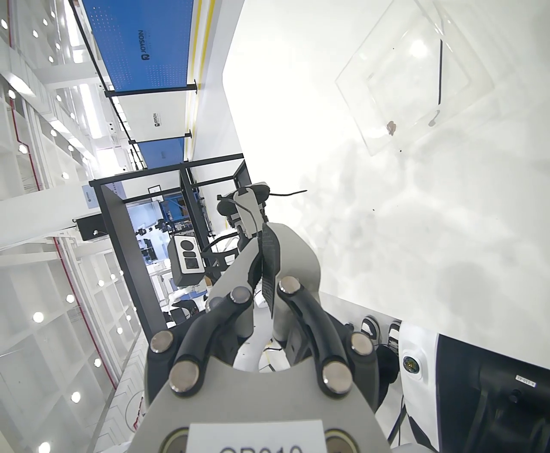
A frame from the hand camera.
[request] Which object, point [404, 314] or point [49, 120], has more distance to the camera? Tell me briefly.
[reply] That would be point [49, 120].
[request] What is the depth value of point [62, 64]? Tell me briefly.
[reply] Depth: 3.08 m.
[request] Checking: how far is point [80, 408] from point [135, 376]? Tell me briefly.
[reply] Somewhere around 1.24 m.
